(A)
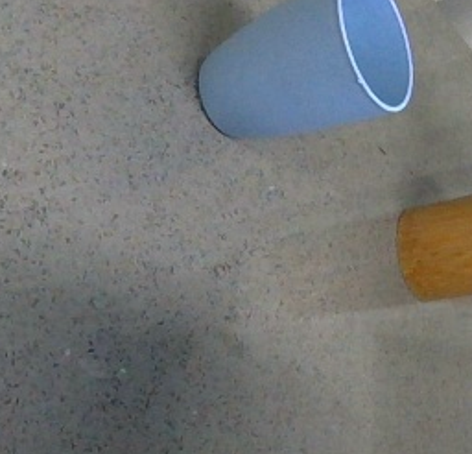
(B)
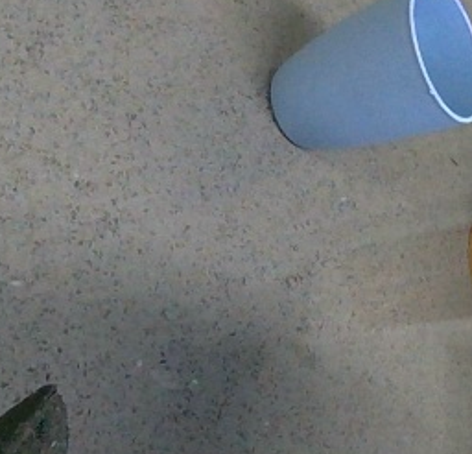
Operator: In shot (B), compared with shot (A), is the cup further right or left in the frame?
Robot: right
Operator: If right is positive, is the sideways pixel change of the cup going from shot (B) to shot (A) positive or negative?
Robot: negative
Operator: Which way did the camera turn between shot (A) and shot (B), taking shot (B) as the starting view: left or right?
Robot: right
